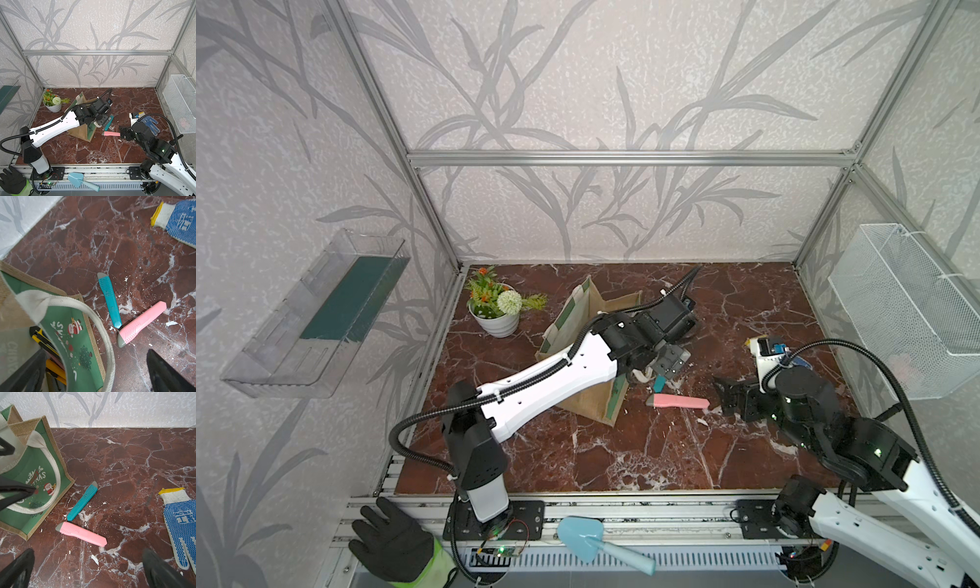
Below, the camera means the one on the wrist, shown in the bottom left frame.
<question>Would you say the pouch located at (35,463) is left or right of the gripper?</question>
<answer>Horizontally, the pouch located at (35,463) is offset from the gripper to the left.</answer>
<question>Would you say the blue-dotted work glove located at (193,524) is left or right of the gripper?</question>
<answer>Horizontally, the blue-dotted work glove located at (193,524) is offset from the gripper to the right.</answer>
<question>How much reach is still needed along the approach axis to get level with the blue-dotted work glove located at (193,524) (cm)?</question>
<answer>The remaining forward travel before the fingers are even with the blue-dotted work glove located at (193,524) is 16.7 centimeters.</answer>
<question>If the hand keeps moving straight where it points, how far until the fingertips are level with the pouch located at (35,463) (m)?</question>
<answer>The forward offset of the pouch located at (35,463) from the gripper's fingertips along the gripper's axis is 0.201 meters.</answer>
